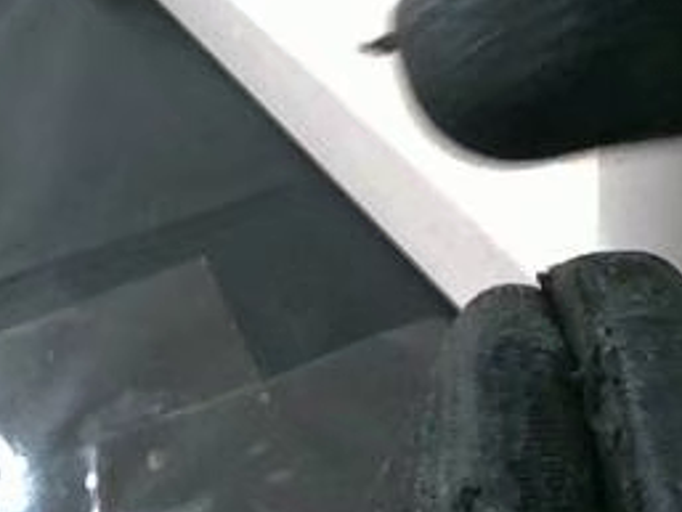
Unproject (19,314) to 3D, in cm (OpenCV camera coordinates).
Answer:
(-7.4, 1.3, 26.4)

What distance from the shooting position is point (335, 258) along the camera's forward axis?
0.861ft

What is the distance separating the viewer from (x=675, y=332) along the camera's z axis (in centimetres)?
7.3

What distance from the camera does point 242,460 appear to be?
0.217 m

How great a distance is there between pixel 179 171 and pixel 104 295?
0.050 meters

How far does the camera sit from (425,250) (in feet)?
0.772

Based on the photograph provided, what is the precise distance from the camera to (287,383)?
0.760 ft

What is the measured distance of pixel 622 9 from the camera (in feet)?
0.233

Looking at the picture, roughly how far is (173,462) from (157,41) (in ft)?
0.606

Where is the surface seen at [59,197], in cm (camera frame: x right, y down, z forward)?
(-7.4, -1.6, 29.9)

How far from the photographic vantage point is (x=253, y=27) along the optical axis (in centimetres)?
28.3

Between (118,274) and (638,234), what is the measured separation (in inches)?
6.57

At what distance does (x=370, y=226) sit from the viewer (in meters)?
0.269

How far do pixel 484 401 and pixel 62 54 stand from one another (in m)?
0.320

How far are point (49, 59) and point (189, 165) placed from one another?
3.61 inches

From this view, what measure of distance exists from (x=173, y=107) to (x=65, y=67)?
52mm

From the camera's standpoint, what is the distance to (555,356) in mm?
76

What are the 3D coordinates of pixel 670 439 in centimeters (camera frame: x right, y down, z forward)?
(2.0, 1.1, 6.5)
